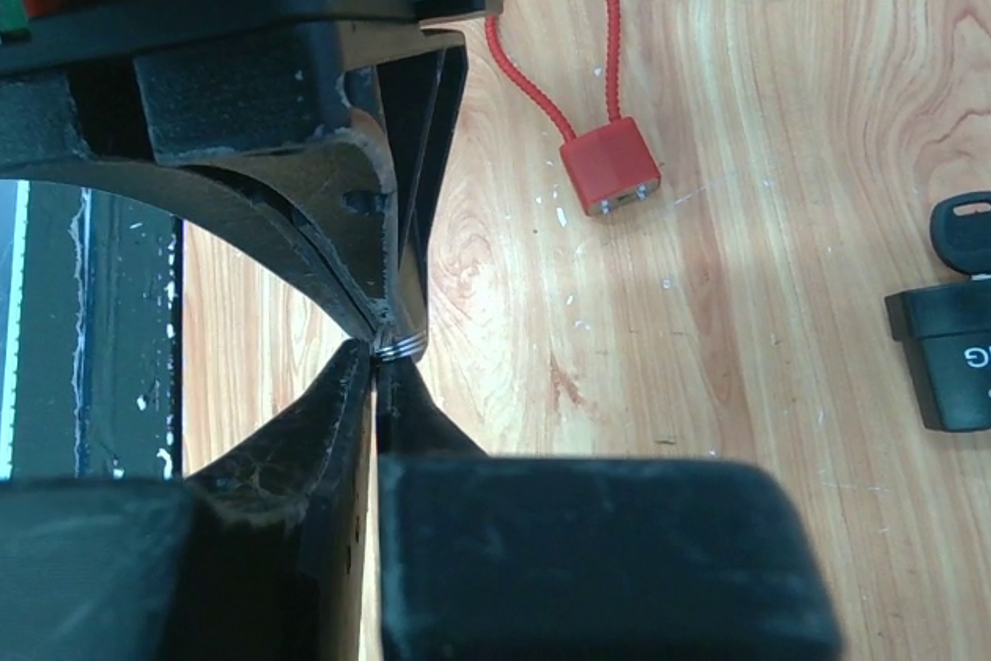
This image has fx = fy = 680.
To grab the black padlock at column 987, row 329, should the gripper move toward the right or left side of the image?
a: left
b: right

b

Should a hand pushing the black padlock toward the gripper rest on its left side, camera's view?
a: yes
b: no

b

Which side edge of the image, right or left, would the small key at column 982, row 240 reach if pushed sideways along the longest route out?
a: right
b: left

b

